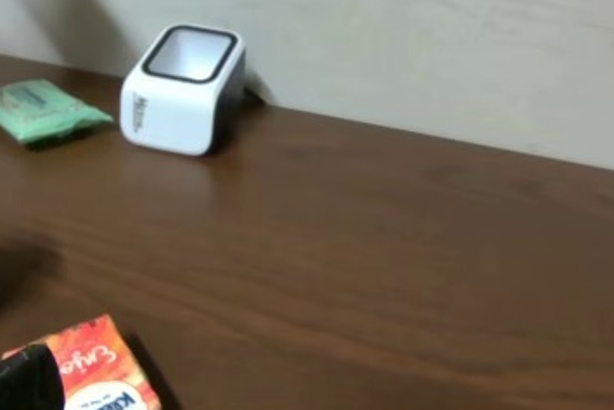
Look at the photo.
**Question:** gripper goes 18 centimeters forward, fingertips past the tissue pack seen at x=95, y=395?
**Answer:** Yes

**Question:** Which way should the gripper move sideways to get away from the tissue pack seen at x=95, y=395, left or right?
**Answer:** Right

